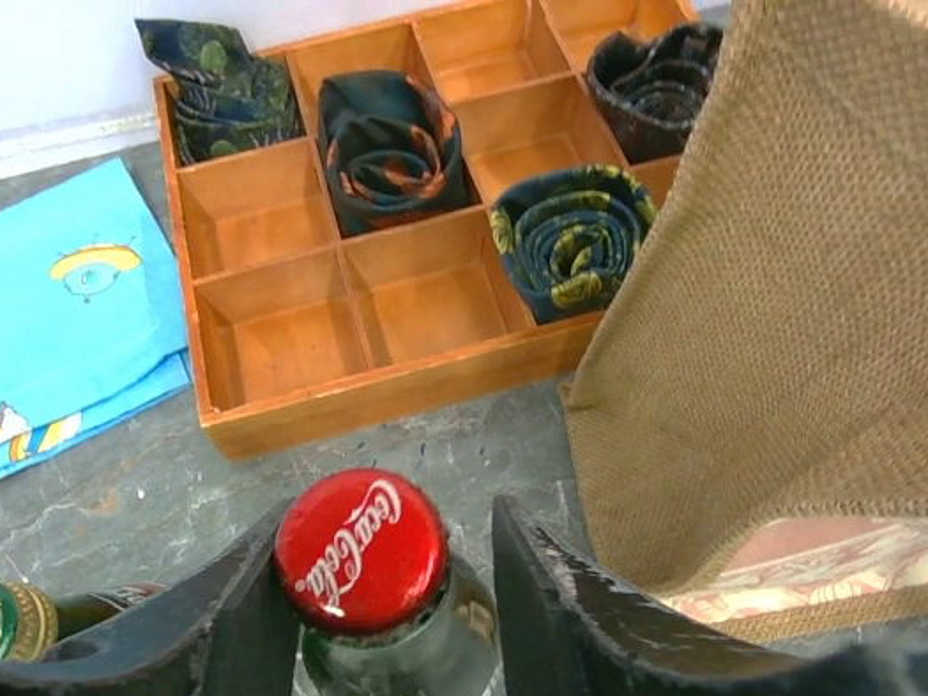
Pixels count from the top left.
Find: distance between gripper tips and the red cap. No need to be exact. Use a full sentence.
Right now, the red cap is 3 cm from the gripper tips.

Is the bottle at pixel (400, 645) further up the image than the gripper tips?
No.

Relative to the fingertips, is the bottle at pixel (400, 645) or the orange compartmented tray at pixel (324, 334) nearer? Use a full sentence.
For the bottle at pixel (400, 645) versus the orange compartmented tray, the item nearer the tool tip is the bottle.

